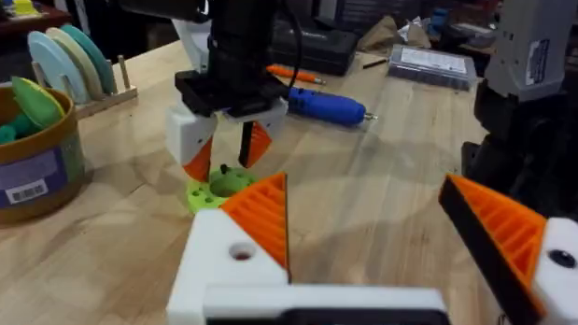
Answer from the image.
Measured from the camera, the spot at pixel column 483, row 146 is 0.43 m away.
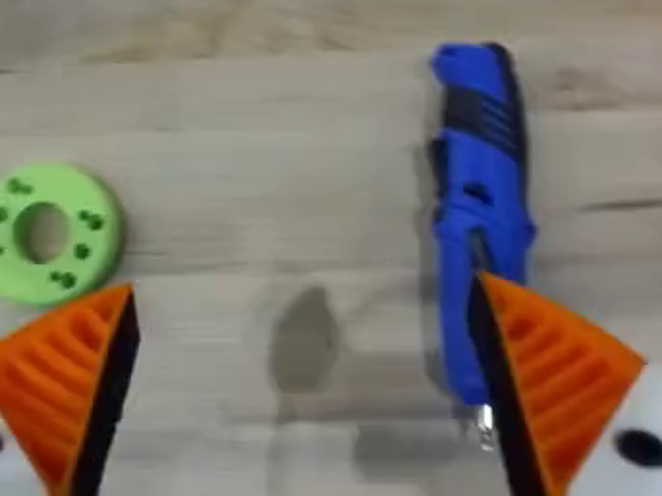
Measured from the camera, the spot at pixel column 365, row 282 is 0.43 m away.
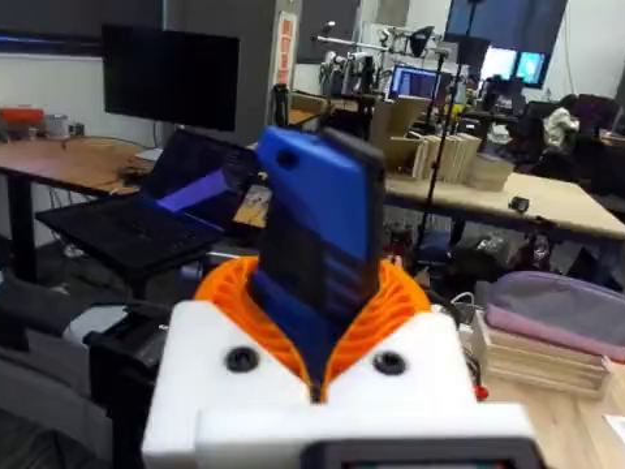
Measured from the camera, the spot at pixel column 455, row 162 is 2.13 m away.
